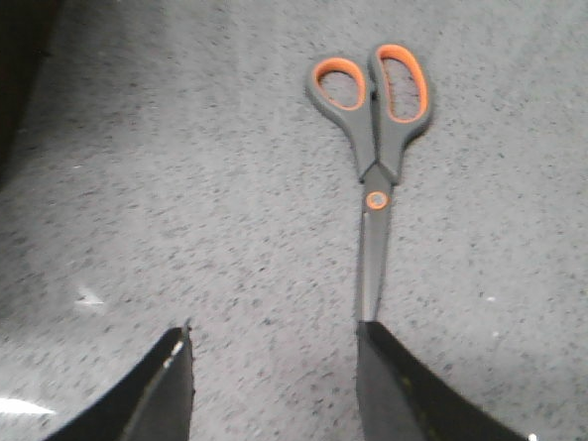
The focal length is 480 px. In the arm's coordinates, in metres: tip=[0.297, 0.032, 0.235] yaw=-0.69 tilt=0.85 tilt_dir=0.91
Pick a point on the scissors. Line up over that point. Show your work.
Scissors: pixel (380, 136)
Spot straight below the gripper: (287, 423)
Error right in the picture ≈ 0.063 m
Error up in the picture ≈ 0.158 m
Picture right, in the arm's axes = (cos(yaw), sin(yaw)) = (cos(-0.69), sin(-0.69)) = (0.771, -0.637)
Picture up, in the arm's axes = (-sin(yaw), cos(yaw)) = (0.637, 0.771)
Move = error right × picture right + error up × picture up = 0.063 × (0.771, -0.637) + 0.158 × (0.637, 0.771) = (0.149, 0.082) m
New position = tip + move = (0.297, 0.032) + (0.149, 0.082) = (0.446, 0.114) m
Length of the move = √(0.149² + 0.082²) = 0.170 m
Lined up before the move (within 0.02 m)? 0.170 ≥ 0.02, so no
